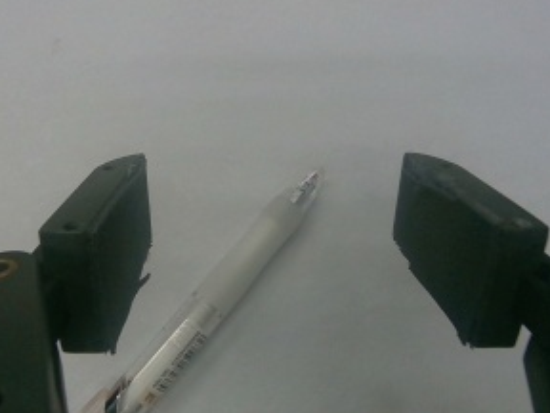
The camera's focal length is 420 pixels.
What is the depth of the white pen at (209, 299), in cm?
13.0
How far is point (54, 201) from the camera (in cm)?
14.6
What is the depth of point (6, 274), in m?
0.067
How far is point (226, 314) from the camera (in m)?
0.124
